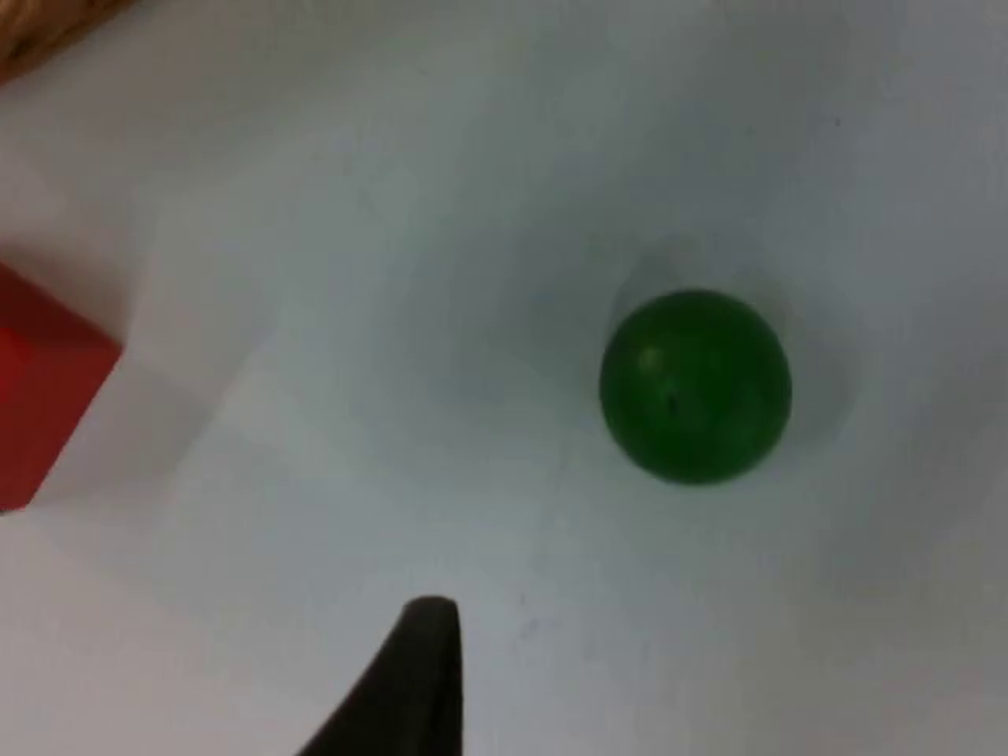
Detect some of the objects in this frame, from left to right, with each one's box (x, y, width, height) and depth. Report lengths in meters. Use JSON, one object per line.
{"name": "red block", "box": [0, 266, 121, 246], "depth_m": 0.213}
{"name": "green ball", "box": [600, 290, 192, 195], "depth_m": 0.210}

